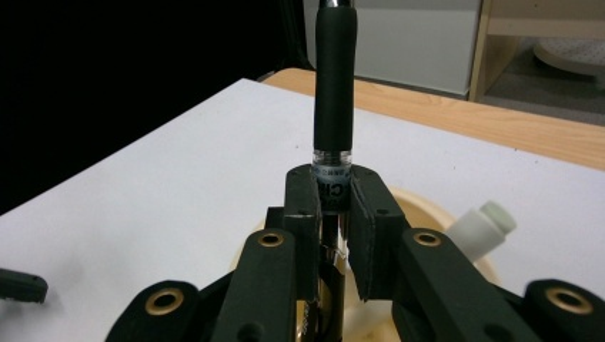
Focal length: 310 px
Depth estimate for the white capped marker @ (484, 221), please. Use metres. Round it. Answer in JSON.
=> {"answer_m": 0.09}
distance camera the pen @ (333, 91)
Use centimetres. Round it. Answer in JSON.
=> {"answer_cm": 9}
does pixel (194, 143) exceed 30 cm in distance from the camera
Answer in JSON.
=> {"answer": true}
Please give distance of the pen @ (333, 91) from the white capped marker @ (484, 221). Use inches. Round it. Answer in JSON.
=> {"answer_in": 2}
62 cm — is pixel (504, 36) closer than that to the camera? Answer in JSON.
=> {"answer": false}
